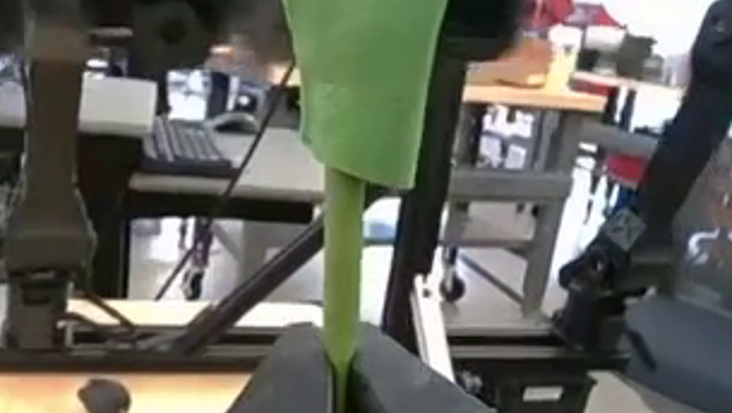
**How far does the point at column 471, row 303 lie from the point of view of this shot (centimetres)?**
350.0 centimetres

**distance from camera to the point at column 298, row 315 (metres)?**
0.893 metres

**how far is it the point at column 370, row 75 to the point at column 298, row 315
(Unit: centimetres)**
81.8 centimetres

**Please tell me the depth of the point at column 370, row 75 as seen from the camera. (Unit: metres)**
0.091 metres

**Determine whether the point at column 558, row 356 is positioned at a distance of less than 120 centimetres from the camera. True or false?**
True

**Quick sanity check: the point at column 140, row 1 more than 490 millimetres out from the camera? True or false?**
False

